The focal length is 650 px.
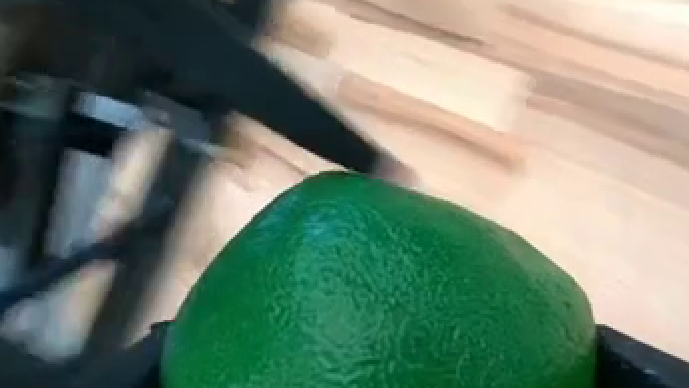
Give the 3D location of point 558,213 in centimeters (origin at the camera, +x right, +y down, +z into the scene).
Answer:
(12.8, 1.2, 39.1)

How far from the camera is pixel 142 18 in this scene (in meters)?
0.104

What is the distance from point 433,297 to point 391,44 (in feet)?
1.512

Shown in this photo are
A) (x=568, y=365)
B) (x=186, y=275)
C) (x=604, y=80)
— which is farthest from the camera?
(x=186, y=275)

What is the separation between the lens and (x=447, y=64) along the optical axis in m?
0.481

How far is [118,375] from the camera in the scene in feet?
0.269

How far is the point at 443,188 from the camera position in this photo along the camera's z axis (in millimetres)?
455

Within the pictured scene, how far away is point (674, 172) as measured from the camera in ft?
1.158

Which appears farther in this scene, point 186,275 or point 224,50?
point 186,275

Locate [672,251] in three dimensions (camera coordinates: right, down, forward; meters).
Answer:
(0.173, 0.031, 0.343)

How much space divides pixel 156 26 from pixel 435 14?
0.423 metres

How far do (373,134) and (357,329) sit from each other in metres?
0.439

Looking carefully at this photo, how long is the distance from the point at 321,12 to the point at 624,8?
0.921ft

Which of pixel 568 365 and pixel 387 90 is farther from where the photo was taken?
pixel 387 90

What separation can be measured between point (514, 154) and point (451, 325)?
1.165 feet

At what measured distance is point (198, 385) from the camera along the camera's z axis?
83 millimetres

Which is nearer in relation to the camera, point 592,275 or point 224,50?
point 224,50

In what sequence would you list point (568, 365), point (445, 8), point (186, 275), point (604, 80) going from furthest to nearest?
1. point (186, 275)
2. point (445, 8)
3. point (604, 80)
4. point (568, 365)

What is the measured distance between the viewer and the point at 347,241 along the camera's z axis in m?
0.089

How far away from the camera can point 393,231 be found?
0.090m

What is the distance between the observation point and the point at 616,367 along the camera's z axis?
0.093 m

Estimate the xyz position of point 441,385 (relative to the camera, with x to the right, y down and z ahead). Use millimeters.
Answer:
(12, 24, 79)

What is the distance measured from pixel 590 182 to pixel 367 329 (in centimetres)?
33.4
